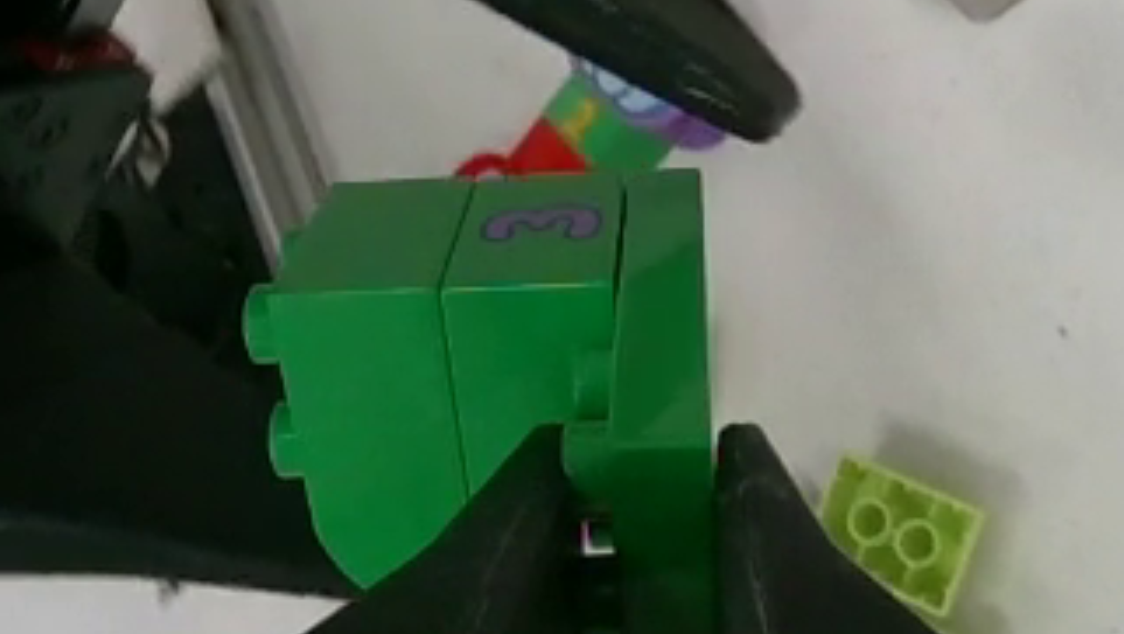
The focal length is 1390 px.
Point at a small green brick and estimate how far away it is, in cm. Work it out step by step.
Location: (894, 527)
Edge pixels: (825, 505), (967, 566)
Apparent span = √((967 − 825)² + (566 − 505)²) = 155 px
Real span ≈ 4.5 cm
Depth = focal length × real span ÷ apparent span = 1390 × 4.5 ÷ 155 = 40.4 cm
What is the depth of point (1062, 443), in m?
0.39
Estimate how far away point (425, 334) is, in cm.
15.3
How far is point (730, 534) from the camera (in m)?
0.11
